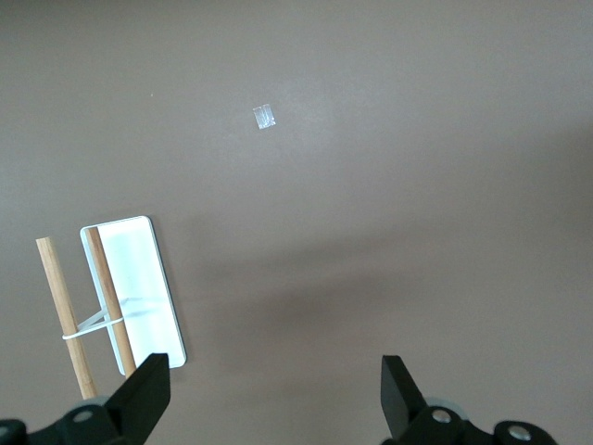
Where is the small pale scrap at <264, 116> relative to my fingertips, in my own frame, in m?

0.039 m to the left, 0.186 m up, 0.358 m forward

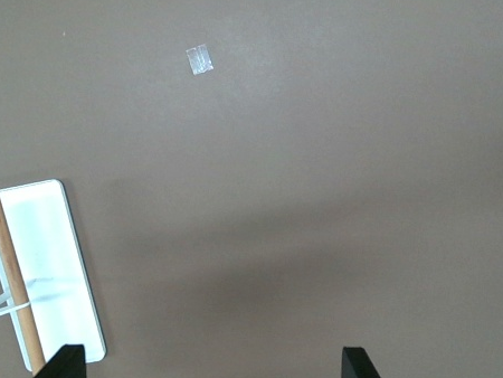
Where is the small pale scrap at <198, 55> relative to my fingertips, in my own frame, in m?

0.042 m to the left, 0.190 m up, 0.359 m forward

